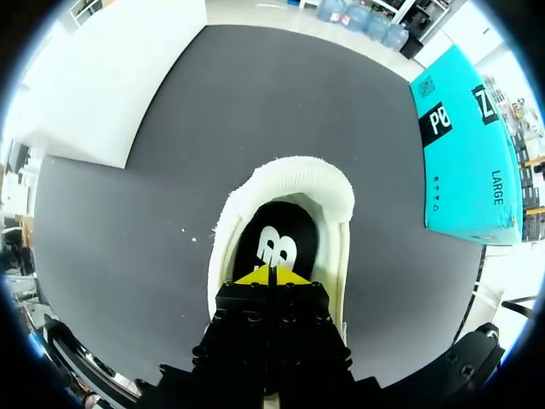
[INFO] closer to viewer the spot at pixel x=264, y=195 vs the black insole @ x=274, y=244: spot at pixel x=264, y=195
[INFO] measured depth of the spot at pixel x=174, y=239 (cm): 16.2
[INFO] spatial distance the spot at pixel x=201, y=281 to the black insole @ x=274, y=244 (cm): 9.7
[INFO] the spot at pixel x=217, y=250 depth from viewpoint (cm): 8.6
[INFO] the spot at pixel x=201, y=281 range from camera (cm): 16.0
